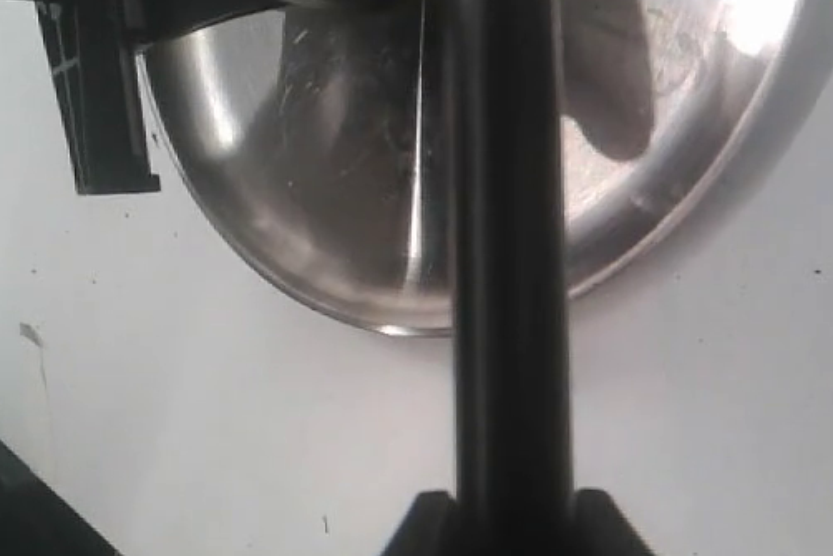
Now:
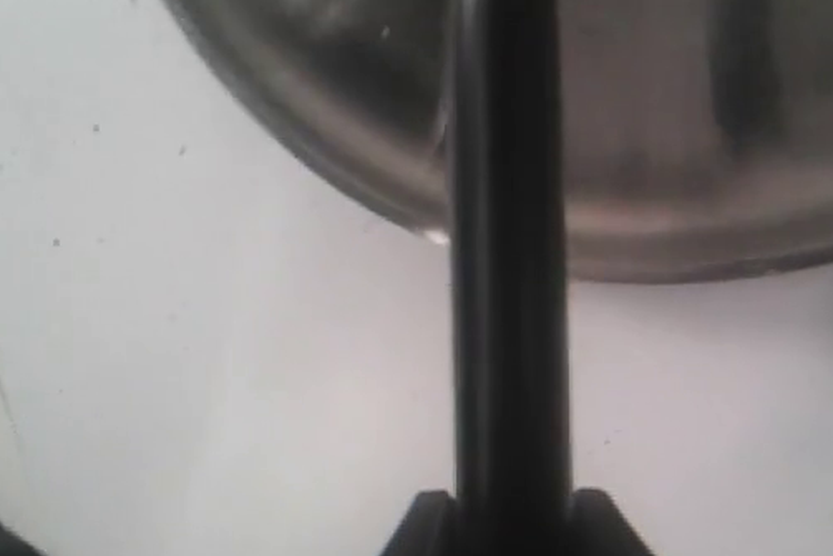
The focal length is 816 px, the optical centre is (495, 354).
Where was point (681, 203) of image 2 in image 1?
[427, 293]
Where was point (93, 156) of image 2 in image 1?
[125, 229]
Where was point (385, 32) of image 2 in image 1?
[291, 181]
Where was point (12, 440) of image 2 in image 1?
[45, 409]
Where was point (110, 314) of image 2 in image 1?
[120, 329]
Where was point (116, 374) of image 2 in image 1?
[118, 368]
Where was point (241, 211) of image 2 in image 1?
[206, 272]
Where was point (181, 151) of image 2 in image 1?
[176, 233]
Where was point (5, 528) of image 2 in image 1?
[29, 471]
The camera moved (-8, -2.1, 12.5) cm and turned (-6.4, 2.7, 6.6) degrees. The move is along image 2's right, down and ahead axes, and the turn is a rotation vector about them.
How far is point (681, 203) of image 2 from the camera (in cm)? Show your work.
Same point in image 1: (427, 293)
Lens distortion: small
With the camera's turn undone = (427, 293) rotated by (6.4, -2.7, -6.6) degrees = (375, 210)
Shift in x = 375 - 681 = -306 px
Pixels from centre = 375 - 495 = -120 px
Depth = (focal length · move right - pixels from centre · move ahead) / shift = (816 · (-8) - (-120) · 12.5) / (-306) = (-6528 - (-1500)) / (-306) = -5028 / (-306) = 16.4 cm
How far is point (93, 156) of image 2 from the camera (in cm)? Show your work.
Same point in image 1: (125, 229)
Lens distortion: small
With the camera's turn undone = (125, 229) rotated by (6.4, -2.7, -6.6) degrees = (51, 178)
Shift in x = 51 - 93 = -42 px
Pixels from centre = 51 - 495 = -444 px
Depth = (focal length · move right - pixels from centre · move ahead) / shift = (816 · (-8) - (-444) · 12.5) / (-42) = (-6528 - (-5550)) / (-42) = -978 / (-42) = 23.3 cm
